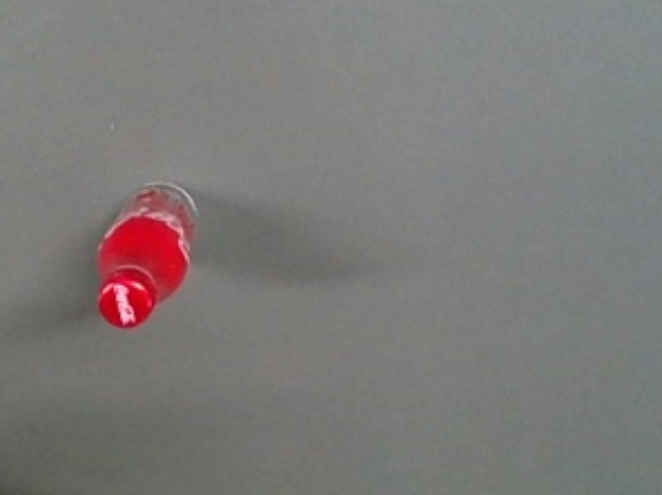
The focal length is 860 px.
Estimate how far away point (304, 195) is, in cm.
59.7
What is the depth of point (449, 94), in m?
0.58
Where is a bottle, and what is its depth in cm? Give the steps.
Position in the image: (143, 255)
Edge pixels: (99, 248), (187, 262)
Span in the image = √((187 - 99)² + (262 - 248)²) = 89 px
Real span ≈ 5.0 cm
Distance from the camera = focal length × real span / span in the image = 860 × 5.0 / 89 = 48.3 cm
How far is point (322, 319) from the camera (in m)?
0.62
